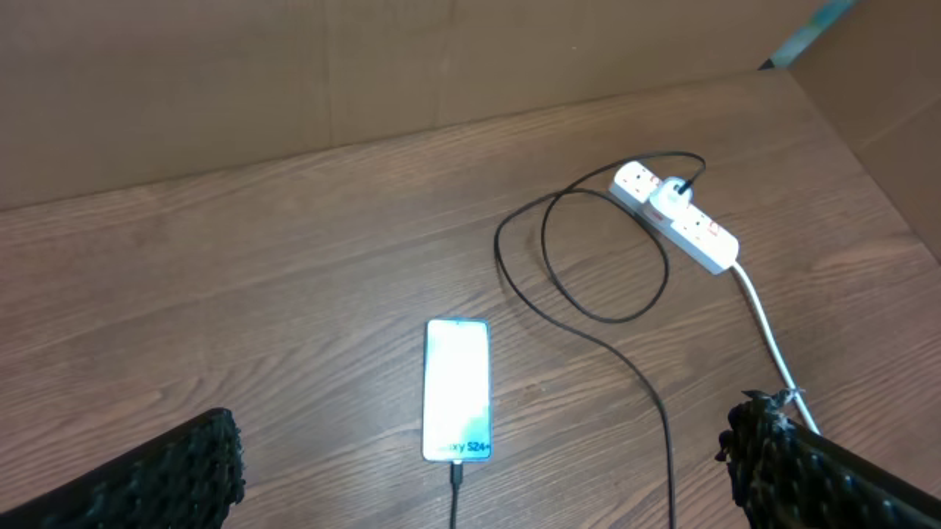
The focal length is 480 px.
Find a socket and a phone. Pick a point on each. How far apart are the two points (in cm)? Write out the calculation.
Socket: at (694, 232), depth ≈ 68.5 cm
Phone: at (456, 420), depth ≈ 53.0 cm
Difference across the image ≈ 40.2 cm
Depth difference = 68.5 - 53.0 = 15.5 cm
Total distance = sqrt(difference across the image^2 + depth difference^2) = sqrt(40.2^2 + 15.5^2) = 43.1 cm
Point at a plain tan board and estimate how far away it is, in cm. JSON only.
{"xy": [868, 72], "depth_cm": 82.7}
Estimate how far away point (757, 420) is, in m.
0.09
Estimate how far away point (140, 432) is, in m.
0.47
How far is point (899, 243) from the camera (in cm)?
79.8
